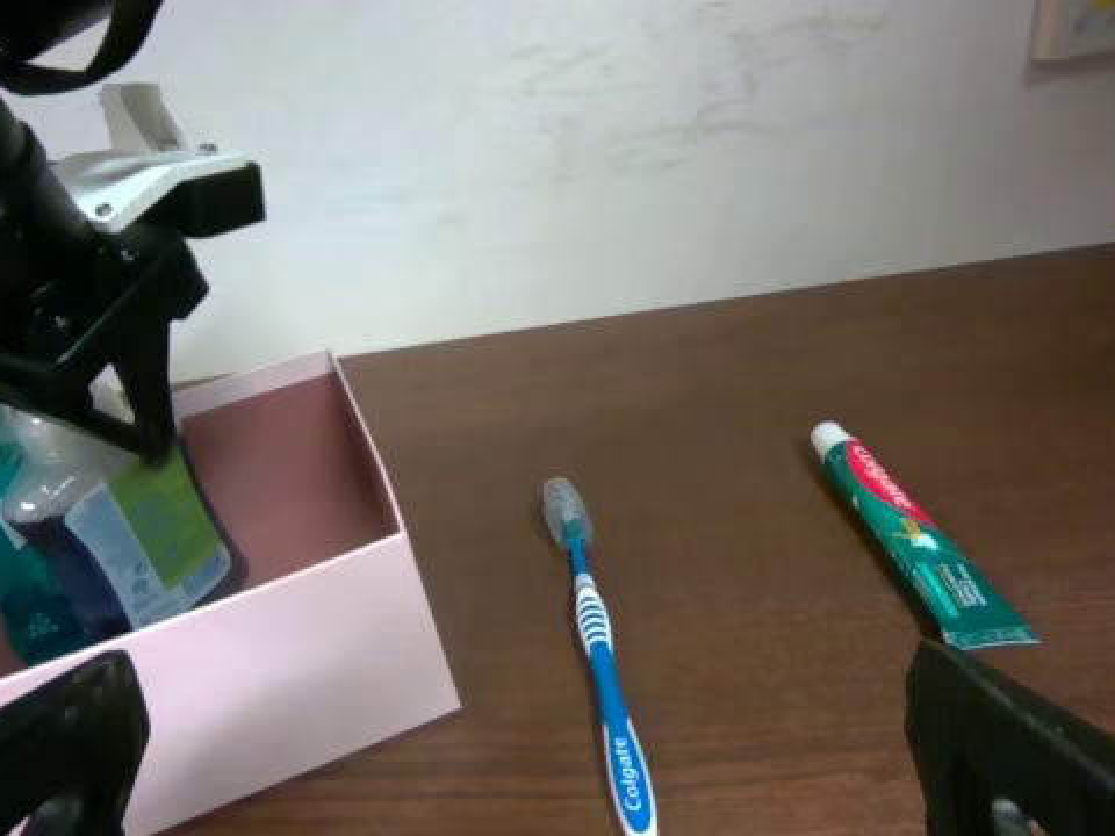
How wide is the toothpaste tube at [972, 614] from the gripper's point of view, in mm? Probably around 24 mm.
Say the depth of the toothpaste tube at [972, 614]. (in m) About 0.284 m.
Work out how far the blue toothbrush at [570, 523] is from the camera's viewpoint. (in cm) About 36.5 cm.
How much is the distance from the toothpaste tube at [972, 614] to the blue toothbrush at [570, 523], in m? My estimate is 0.169 m.
